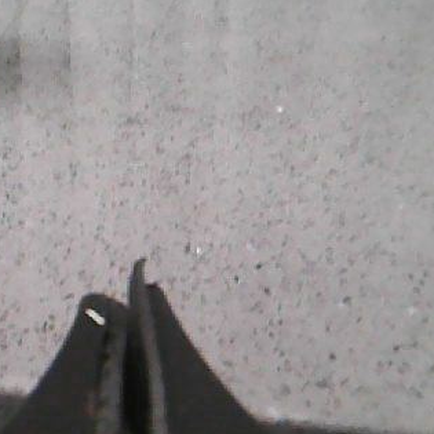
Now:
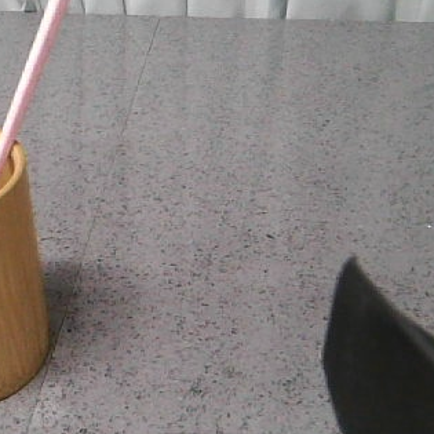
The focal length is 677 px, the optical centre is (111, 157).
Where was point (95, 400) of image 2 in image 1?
[10, 130]
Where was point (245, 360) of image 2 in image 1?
[194, 99]
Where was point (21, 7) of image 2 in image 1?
out of view
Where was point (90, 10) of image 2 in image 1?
out of view
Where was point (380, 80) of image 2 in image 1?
out of view
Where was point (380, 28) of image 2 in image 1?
out of view
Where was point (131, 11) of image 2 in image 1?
out of view
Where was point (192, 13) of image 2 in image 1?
out of view
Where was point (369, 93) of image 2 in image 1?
out of view
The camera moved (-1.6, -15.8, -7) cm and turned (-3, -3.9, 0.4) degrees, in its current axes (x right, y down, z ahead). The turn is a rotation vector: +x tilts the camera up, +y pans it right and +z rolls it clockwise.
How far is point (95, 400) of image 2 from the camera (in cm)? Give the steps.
Match in image 1: (10, 130)
Lens distortion: small
With the camera's turn undone = (10, 130) rotated by (3, 3.9, -0.4) degrees = (56, 95)
Disparity in y = 95 - 400 = -305 px
Pixels from centre = 95 - 157 = -62 px
Depth = (focal length · move down - pixels from centre · move ahead) / disparity = (677 · (-15.8) - (-62) · (-7)) / (-305) = (-10696.6 - 434) / (-305) = -11130.6 / (-305) = 36.5 cm
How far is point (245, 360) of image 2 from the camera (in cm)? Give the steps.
Match in image 1: (194, 99)
Lens distortion: small
With the camera's turn undone = (194, 99) rotated by (3, 3.9, -0.4) degrees = (241, 62)
Disparity in y = 62 - 360 = -298 px
Pixels from centre = 62 - 157 = -95 px
Depth = (focal length · move down - pixels from centre · move ahead) / disparity = (677 · (-15.8) - (-95) · (-7)) / (-298) = (-10696.6 - 665) / (-298) = -11361.6 / (-298) = 38.1 cm
